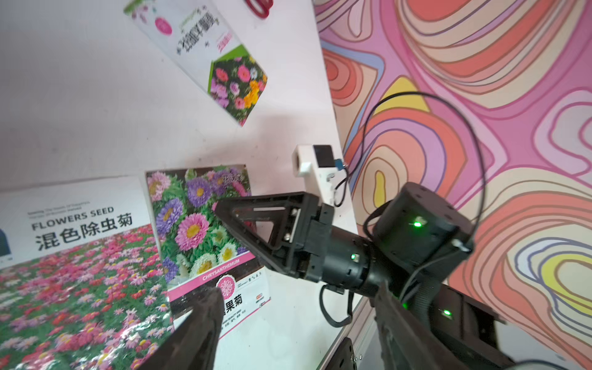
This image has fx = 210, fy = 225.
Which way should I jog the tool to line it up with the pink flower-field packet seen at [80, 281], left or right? Left.
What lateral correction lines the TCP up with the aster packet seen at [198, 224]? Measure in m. Left: 0.106 m.
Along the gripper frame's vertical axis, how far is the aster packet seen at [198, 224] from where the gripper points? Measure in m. Down: 0.051 m.
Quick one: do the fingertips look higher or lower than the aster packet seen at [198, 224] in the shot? Lower.
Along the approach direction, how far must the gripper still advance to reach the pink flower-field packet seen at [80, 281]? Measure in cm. 4.3 cm.
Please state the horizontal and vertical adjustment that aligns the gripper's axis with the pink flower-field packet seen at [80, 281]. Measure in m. Left: 0.160 m and down: 0.042 m.
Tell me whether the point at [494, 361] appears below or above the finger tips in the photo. Below.
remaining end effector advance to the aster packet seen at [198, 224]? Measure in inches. 4.6 in.
